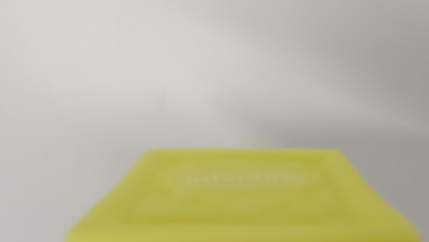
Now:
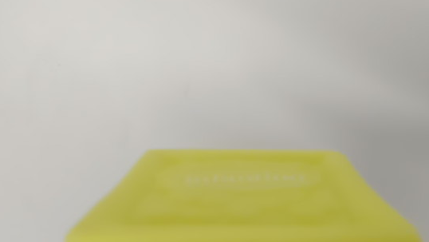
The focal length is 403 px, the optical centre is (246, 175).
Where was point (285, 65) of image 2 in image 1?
[298, 67]
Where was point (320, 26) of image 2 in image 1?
[350, 13]
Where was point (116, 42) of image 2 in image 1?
[59, 36]
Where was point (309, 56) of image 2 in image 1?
[333, 55]
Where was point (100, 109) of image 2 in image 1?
[42, 128]
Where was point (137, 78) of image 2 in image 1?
[91, 86]
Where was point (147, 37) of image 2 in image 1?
[104, 29]
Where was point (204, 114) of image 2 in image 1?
[186, 136]
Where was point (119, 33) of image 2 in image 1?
[63, 24]
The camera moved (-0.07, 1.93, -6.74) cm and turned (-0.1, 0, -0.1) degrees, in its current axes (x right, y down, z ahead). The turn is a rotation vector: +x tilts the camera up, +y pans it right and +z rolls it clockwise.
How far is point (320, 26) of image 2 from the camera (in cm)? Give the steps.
In image 1: (350, 13)
Lens distortion: small
With the camera's turn undone = (350, 13) rotated by (0.1, 0, 0.1) degrees = (350, 12)
Shift in x = 350 - 320 = 30 px
Pixels from centre = 350 - 246 = 104 px
Depth = (focal length × move right - pixels from centre × move ahead) / shift = (403 × (-0.07) - 104 × (-6.74)) / 30 = (-28.21 - (-700.96)) / 30 = 672.75 / 30 = 22.4 cm
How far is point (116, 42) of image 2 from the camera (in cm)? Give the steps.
In image 1: (59, 36)
Lens distortion: small
With the camera's turn undone = (59, 36) rotated by (0.1, 0, 0.1) degrees = (59, 35)
Shift in x = 59 - 116 = -57 px
Pixels from centre = 59 - 246 = -187 px
Depth = (focal length × move right - pixels from centre × move ahead) / shift = (403 × (-0.07) - (-187) × (-6.74)) / (-57) = (-28.21 - 1260.38) / (-57) = -1288.59 / (-57) = 22.6 cm
